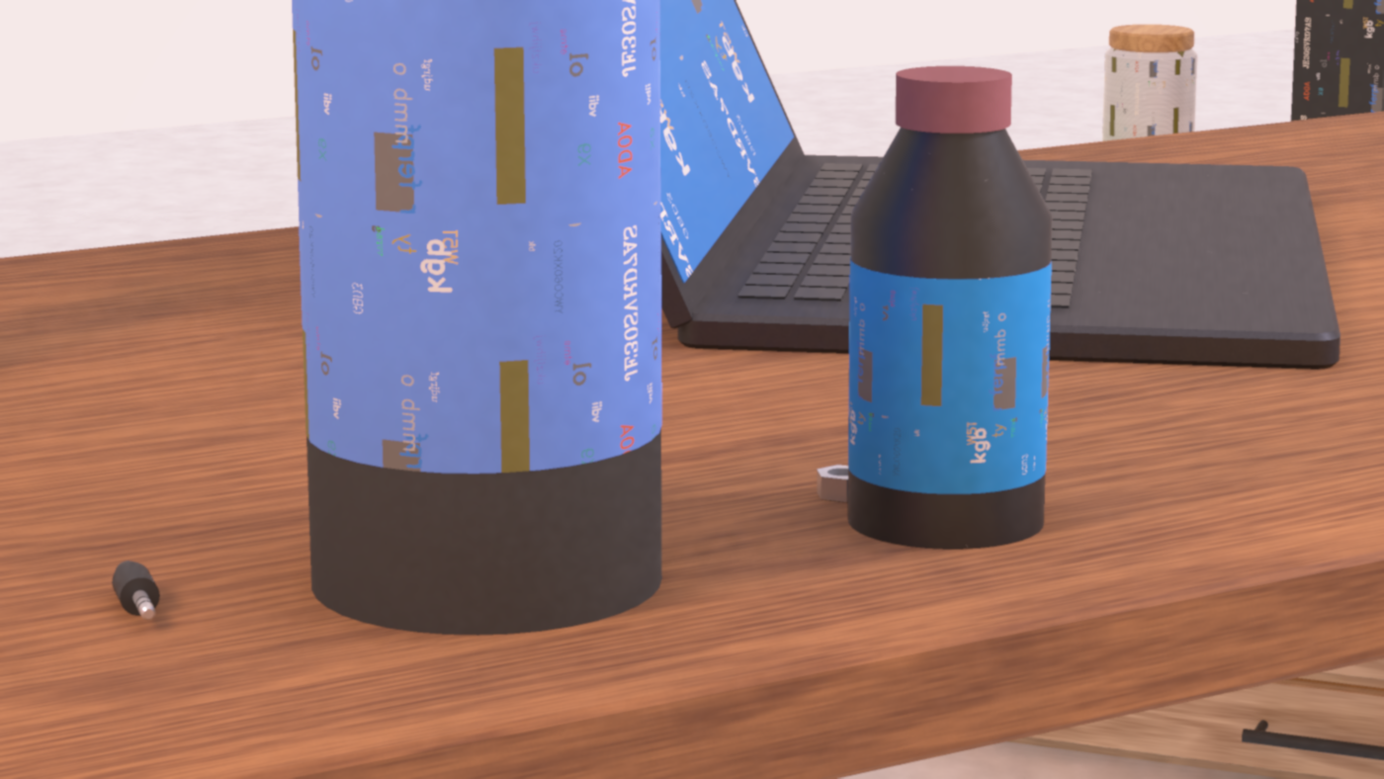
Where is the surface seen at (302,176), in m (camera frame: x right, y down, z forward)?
(-0.093, -0.051, 0.739)

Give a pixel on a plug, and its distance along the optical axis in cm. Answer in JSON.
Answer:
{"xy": [135, 589], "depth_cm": 75.1}

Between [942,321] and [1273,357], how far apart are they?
239 mm

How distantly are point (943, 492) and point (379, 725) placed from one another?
0.614 ft

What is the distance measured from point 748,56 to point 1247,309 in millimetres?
327

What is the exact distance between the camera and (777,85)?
20.137 ft

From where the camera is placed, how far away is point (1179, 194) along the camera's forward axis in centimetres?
123.2

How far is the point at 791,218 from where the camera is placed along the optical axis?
117.8 centimetres

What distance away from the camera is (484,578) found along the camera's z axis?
2.411ft

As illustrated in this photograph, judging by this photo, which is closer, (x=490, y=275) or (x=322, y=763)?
(x=322, y=763)

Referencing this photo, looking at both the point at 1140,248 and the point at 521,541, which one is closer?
the point at 521,541

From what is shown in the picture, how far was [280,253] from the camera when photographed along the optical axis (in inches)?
46.51

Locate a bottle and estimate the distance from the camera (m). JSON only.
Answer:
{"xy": [949, 323], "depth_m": 0.790}

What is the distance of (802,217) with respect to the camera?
1.180m

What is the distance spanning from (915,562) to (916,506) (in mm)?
17

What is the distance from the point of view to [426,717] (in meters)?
0.683

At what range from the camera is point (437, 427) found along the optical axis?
72.6 centimetres

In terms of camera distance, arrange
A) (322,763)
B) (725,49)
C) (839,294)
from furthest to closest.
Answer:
(725,49) > (839,294) > (322,763)

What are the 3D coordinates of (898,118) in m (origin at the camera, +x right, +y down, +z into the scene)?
(0.053, -0.070, 0.800)
